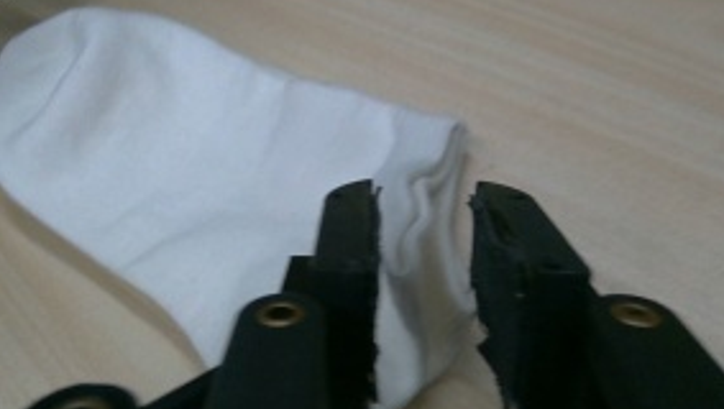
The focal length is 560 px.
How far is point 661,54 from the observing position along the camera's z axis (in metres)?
0.17

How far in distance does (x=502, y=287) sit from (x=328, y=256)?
0.084 ft

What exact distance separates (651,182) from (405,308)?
8.0 centimetres

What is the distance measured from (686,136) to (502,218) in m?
0.10

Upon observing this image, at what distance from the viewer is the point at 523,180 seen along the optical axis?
0.508 feet

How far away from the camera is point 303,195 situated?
0.16 metres

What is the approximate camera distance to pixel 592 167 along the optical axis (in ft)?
0.50

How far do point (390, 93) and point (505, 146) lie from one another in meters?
0.04

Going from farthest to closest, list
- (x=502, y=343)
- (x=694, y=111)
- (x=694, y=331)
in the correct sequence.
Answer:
(x=694, y=111) → (x=694, y=331) → (x=502, y=343)

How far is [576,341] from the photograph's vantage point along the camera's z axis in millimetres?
73

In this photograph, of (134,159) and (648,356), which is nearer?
(648,356)

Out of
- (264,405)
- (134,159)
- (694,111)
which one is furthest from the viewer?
(134,159)

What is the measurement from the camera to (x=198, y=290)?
145 millimetres

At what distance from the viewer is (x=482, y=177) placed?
0.16 meters

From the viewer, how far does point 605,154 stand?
0.505 feet

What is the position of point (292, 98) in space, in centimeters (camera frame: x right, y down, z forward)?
(-2.2, -3.3, 17.5)

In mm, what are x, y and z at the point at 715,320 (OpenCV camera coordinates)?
(82, 27, 128)

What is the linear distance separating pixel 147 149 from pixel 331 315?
0.415ft

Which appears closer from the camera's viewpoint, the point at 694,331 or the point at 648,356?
the point at 648,356

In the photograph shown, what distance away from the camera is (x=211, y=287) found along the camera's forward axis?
0.14 m

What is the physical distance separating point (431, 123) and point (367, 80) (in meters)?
0.04

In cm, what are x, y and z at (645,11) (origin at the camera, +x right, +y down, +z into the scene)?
(9.2, -6.3, 17.6)

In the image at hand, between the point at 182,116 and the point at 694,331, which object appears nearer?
the point at 694,331
